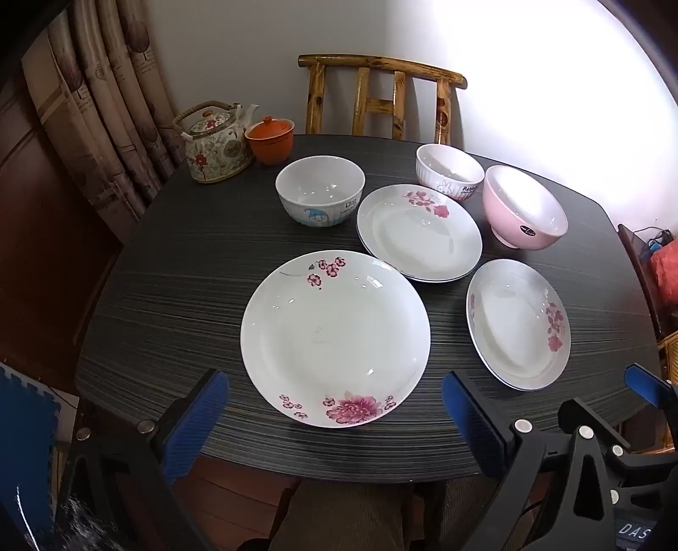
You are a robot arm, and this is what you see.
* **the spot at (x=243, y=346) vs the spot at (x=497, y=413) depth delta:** 160 millimeters.
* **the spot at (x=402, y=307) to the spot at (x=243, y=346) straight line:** 162 millimeters.
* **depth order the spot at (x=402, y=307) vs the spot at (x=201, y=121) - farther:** The spot at (x=201, y=121).
